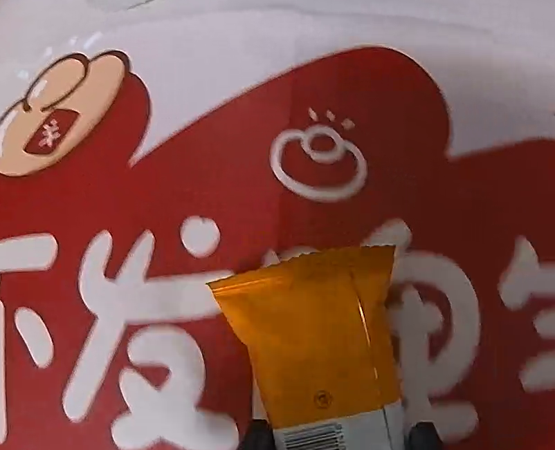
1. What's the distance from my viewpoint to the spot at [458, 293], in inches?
4.3 in
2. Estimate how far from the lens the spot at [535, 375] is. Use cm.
9.8 cm
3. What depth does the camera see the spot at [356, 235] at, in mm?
117 mm
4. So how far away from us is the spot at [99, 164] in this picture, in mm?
135 mm
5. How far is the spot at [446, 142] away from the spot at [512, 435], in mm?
90 mm
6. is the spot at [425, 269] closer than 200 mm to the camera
yes
